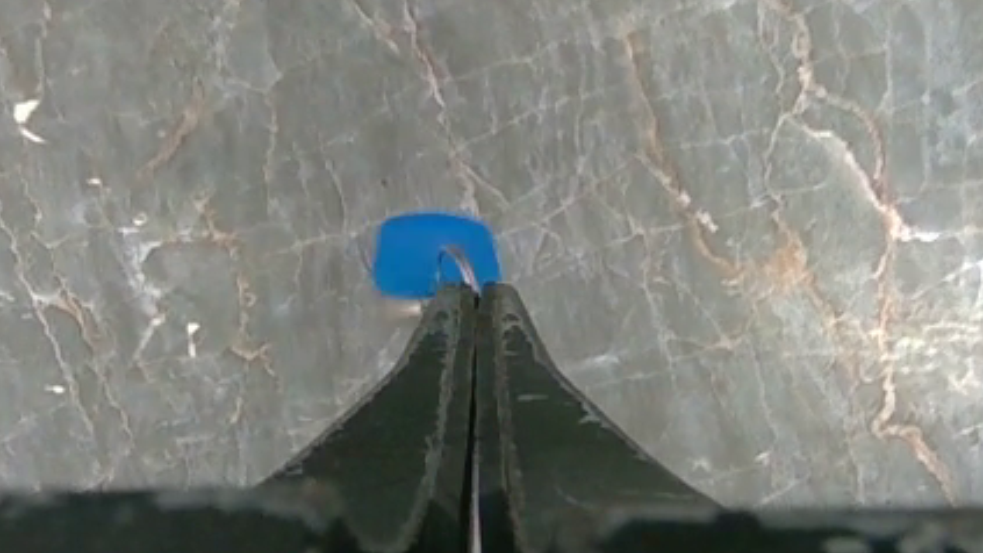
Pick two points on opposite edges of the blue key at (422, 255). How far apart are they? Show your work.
Actual size ≈ 3.0 cm
Edge pixels: (375, 255), (496, 255)
Size in the image = 496 - 375 = 121 px
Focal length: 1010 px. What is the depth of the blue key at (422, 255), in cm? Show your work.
Depth = focal length * actual size / size in the image = 1010 * 3.0 / 121 = 25.0 cm
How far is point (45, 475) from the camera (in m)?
0.274
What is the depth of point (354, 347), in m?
0.258
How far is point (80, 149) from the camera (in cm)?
26.3
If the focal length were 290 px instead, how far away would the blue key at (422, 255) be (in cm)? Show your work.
Depth = focal length * actual size / size in the image = 290 * 3.0 / 121 = 7.2 cm
